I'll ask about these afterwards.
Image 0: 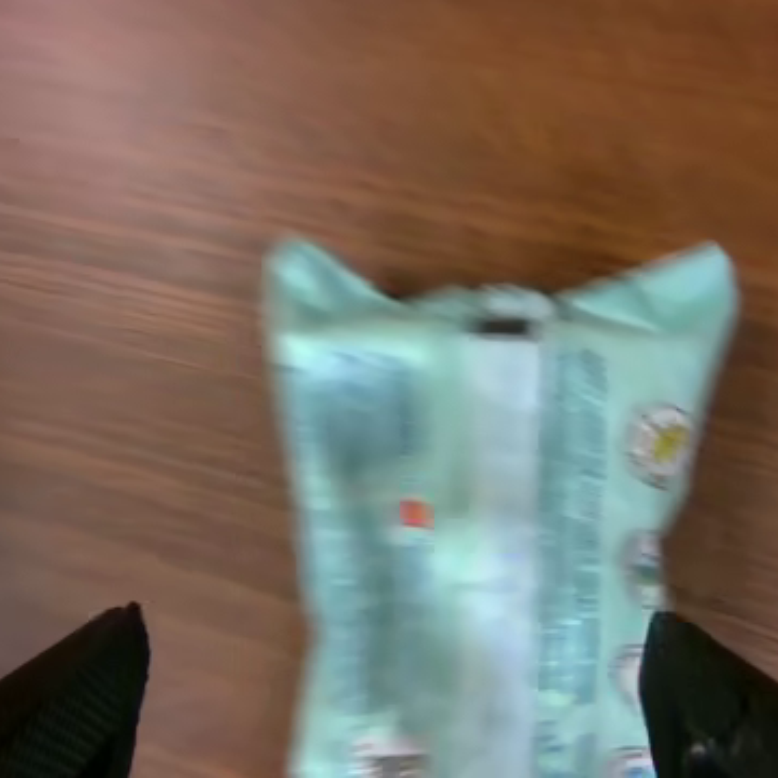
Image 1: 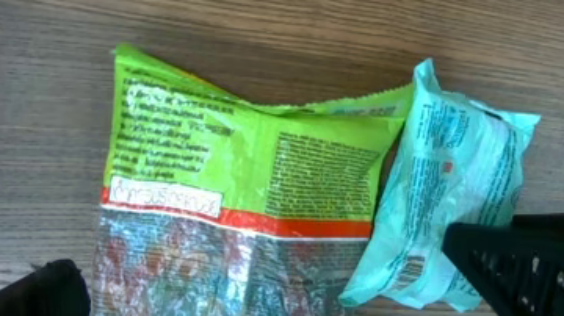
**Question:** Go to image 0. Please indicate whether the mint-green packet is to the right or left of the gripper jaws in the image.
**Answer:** right

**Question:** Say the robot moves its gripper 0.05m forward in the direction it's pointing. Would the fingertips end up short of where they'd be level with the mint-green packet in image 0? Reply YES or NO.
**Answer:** NO.

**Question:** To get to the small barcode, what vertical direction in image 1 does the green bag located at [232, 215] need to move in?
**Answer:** down

